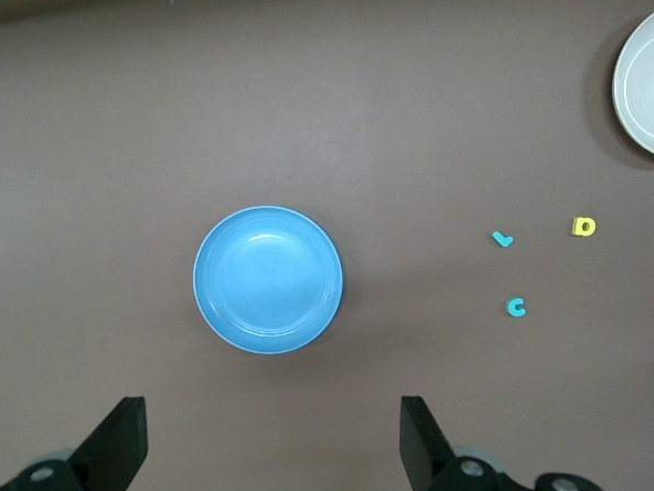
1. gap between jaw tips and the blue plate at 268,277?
42.1 cm.
